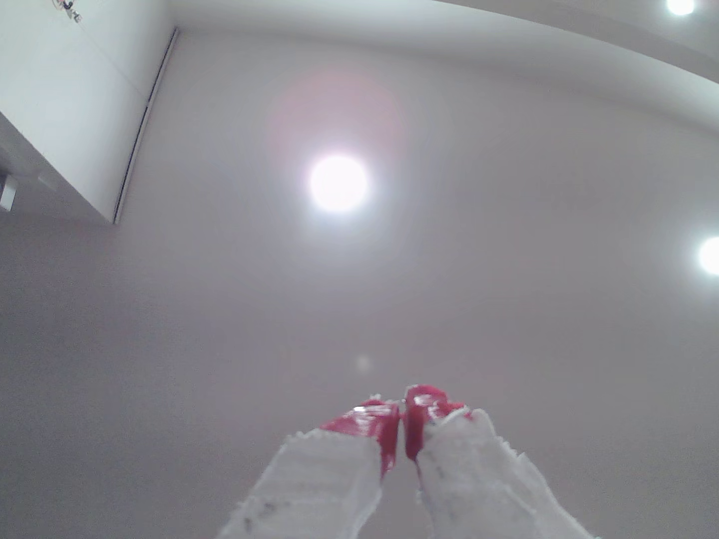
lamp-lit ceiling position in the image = x=470, y=310
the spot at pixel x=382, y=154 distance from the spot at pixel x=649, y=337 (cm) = 46
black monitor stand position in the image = no black monitor stand in view
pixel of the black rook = not in the image
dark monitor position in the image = not visible
